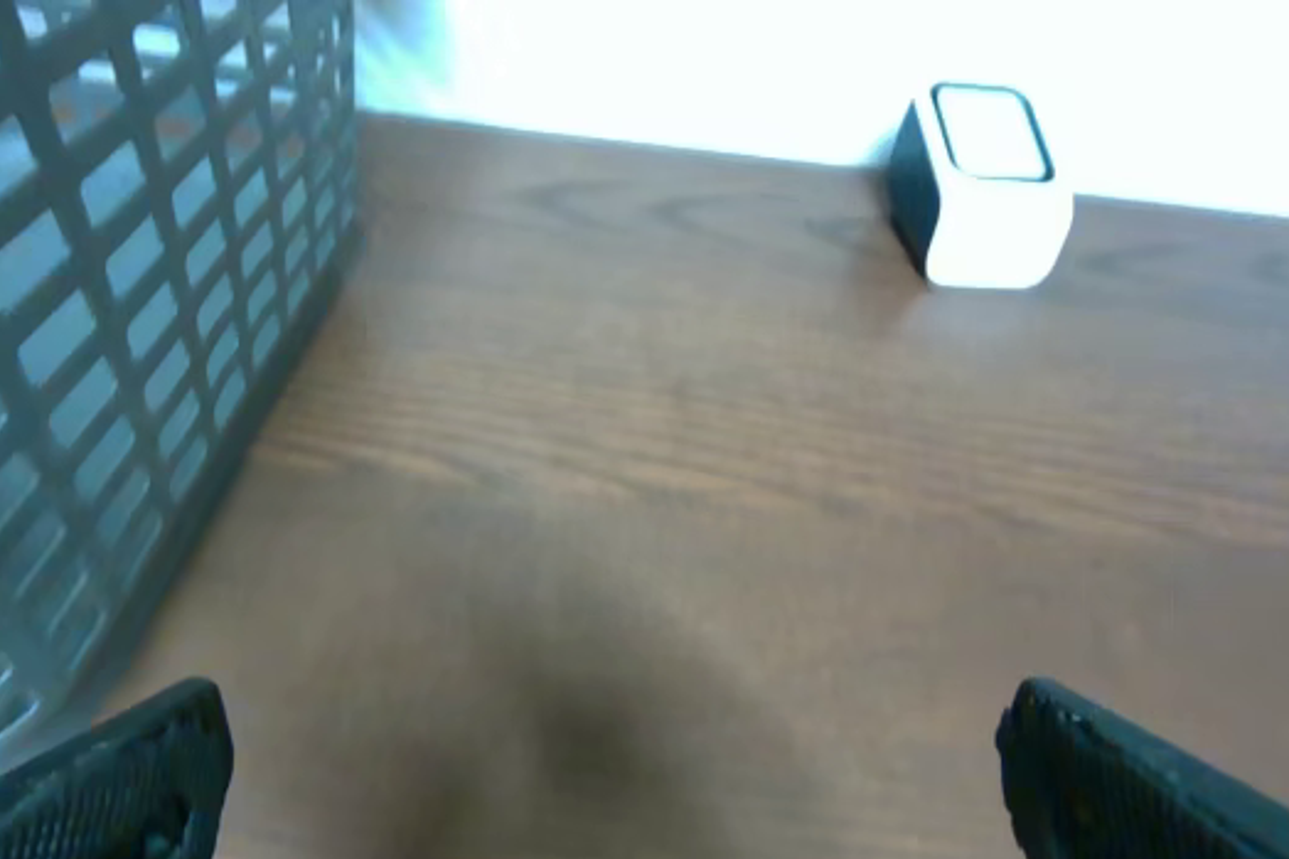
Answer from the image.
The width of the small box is 0.109 m.
